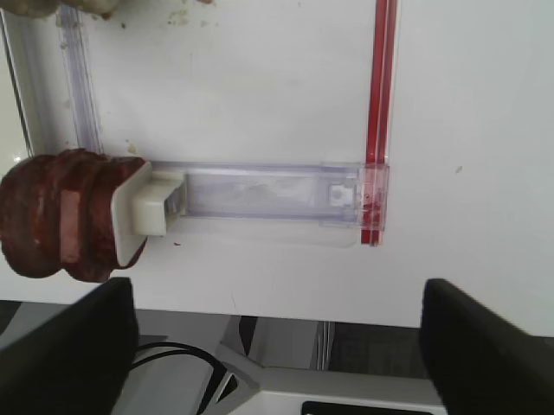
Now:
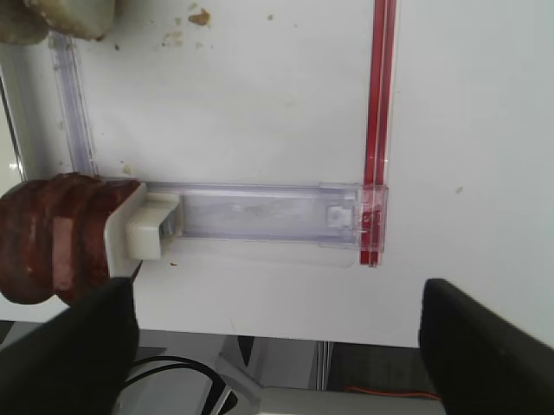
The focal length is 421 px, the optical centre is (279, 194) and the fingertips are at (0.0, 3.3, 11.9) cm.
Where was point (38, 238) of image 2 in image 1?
[45, 211]
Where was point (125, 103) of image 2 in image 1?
[130, 82]
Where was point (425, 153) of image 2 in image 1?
[426, 133]
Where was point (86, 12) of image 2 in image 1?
out of view
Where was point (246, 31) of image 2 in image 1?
[251, 10]
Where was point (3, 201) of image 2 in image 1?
[12, 173]
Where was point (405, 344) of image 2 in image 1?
[405, 324]
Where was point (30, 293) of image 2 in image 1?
[38, 266]
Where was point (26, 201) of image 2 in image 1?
[34, 174]
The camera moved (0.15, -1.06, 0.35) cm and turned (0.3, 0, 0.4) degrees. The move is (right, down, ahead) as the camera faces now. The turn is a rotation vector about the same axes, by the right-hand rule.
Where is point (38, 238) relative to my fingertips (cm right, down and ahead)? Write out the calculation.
Same point in image 1: (45, 211)
Lens distortion: small
Without the rotation = (45, 211) rotated by (-0.3, 0, -0.4) degrees = (45, 215)
Shift in y = 215 - 238 = -23 px
Pixels from centre = 215 - 194 = 21 px
Depth = (focal length × move down - pixels from centre × move ahead) / shift = (421 × (-1.06) - 21 × 0.35) / (-23) = (-446.26 - 7.35) / (-23) = -453.61 / (-23) = 19.7 cm
Right of the camera ≈ -11.1 cm
Down from the camera ≈ 2.1 cm
From the fingertips = (right, down, depth) - fingertips = (-11.1, 2.1, 19.7) - (0.0, 3.3, 11.9) = (-11.1, -1.2, 7.8) cm
Is that point where the fingertips would close? no
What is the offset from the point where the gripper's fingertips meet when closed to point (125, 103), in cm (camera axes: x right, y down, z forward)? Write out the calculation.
Same point in image 1: (130, 82)
Lens distortion: small
Without the rotation = (130, 82) rotated by (-0.3, 0, -0.4) degrees = (129, 85)
Shift in y = 85 - 103 = -18 px
Pixels from centre = 85 - 194 = -109 px
Depth = (focal length × move down - pixels from centre × move ahead) / shift = (421 × (-1.06) - (-109) × 0.35) / (-18) = (-446.26 - (-38.15)) / (-18) = -408.11 / (-18) = 22.7 cm
Right of the camera = (x - centre x) × depth / focal length = (125 - 279) × 22.7 / 421 = -8.3 cm
Down from the camera = (y - centre y) × depth / focal length = (103 - 194) × 22.7 / 421 = -4.9 cm
From the fingertips = (right, down, depth) - fingertips = (-8.3, -4.9, 22.7) - (0.0, 3.3, 11.9) = (-8.3, -8.2, 10.8) cm
Is that point where the fingertips would close? no
